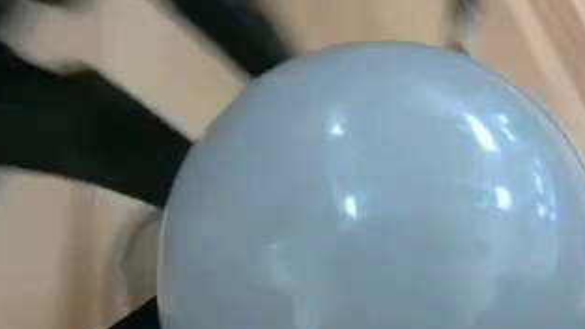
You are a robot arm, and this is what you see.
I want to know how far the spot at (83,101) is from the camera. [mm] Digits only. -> 158
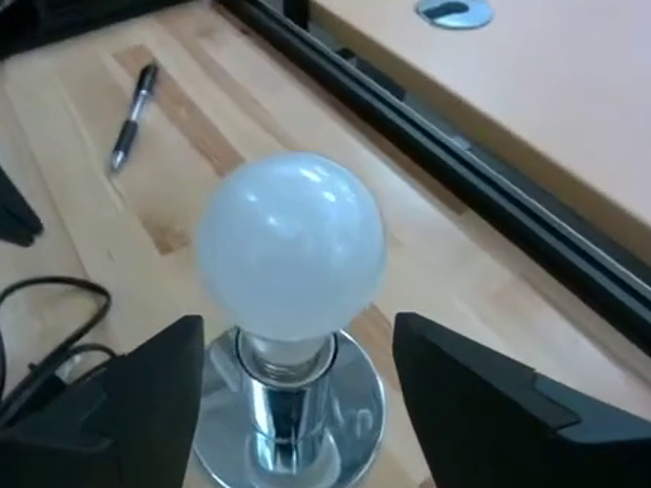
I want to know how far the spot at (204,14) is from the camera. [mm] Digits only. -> 513
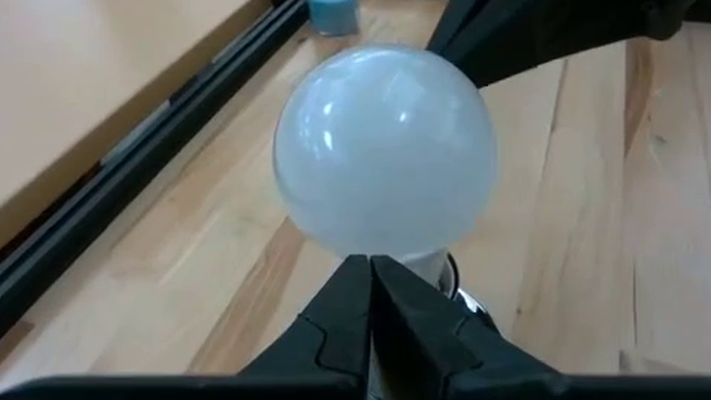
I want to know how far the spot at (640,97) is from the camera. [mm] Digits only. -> 365
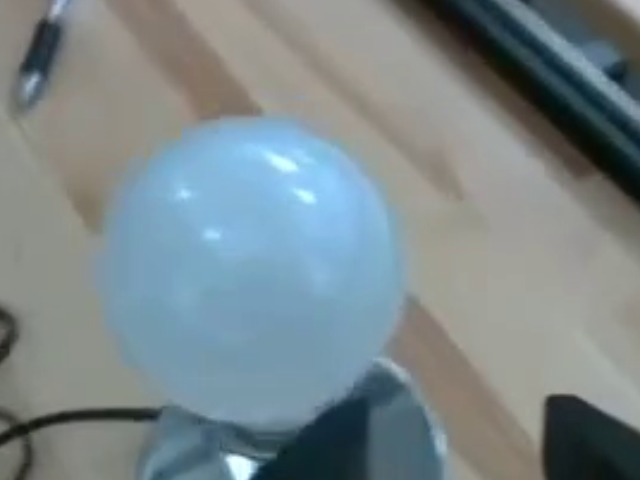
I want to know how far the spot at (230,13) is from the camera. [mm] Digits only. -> 405
